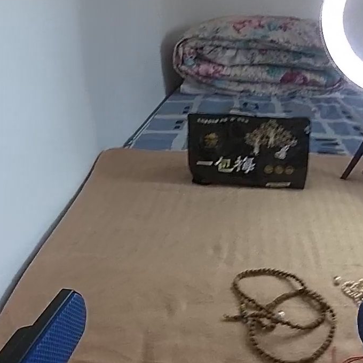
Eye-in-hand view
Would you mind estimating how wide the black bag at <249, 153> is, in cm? 14.2 cm
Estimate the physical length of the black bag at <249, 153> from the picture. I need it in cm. 23.7 cm
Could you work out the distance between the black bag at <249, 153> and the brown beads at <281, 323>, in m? 0.352 m
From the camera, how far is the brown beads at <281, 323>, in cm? 36.4 cm
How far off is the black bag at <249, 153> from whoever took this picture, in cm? 62.5 cm
